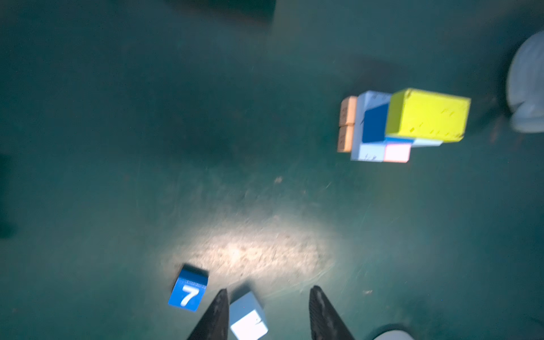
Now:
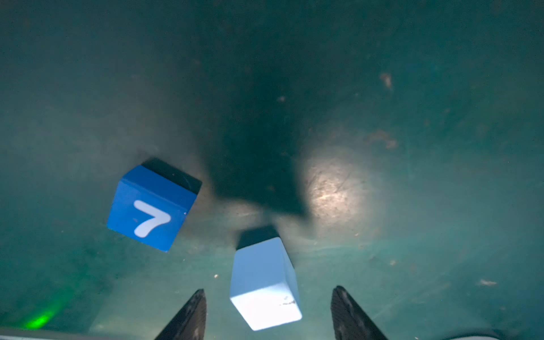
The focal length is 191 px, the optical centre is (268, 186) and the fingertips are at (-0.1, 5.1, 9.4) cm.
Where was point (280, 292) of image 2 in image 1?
[254, 316]
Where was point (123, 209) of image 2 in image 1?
[177, 292]
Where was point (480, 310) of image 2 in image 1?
[376, 311]
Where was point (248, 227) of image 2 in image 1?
[235, 289]
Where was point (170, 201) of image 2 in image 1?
[197, 283]
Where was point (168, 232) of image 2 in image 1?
[196, 299]
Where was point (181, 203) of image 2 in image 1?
[202, 283]
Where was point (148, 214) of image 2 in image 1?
[188, 292]
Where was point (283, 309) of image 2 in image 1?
[257, 327]
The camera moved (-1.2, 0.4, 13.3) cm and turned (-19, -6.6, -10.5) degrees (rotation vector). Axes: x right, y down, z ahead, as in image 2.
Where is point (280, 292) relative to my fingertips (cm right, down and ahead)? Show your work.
In image 1: (254, 316)
Lens distortion: small, but non-square pixels can throw off triangulation
Estimated depth ≈ 9.2 cm
Right of the camera ≈ 0.6 cm
Down from the camera ≈ 4.7 cm
From the fingertips = (right, down, depth) - fingertips = (0.6, 4.7, 9.2) - (-0.1, 5.1, 9.4) = (0.7, -0.4, -0.2) cm
Between the fingers? yes
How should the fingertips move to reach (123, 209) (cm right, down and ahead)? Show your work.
In image 1: (177, 292)
Lens distortion: small
With the camera's turn undone = (177, 292) rotated by (19, 6.6, 10.5) degrees = (200, 204)
Parallax in x = 200 - 123 = 77 px
Pixels from centre = 200 - 268 = -68 px
Depth = (focal length * move right - pixels from centre * move ahead) / parallax = (191 * (-1.2) - (-68) * 13.3) / 77 = (-229.2 - (-904.4)) / 77 = 675.2 / 77 = 8.8 cm
Right of the camera = (x - centre x) * depth / focal length = (123 - 268) * 8.8 / 191 = -6.7 cm
Down from the camera = (y - centre y) * depth / focal length = (209 - 186) * 8.8 / 191 = 1.1 cm
From the fingertips = (right, down, depth) - fingertips = (-6.7, 1.1, 8.8) - (-0.1, 5.1, 9.4) = (-6.6, -4.0, -0.6) cm
Between the fingers? no
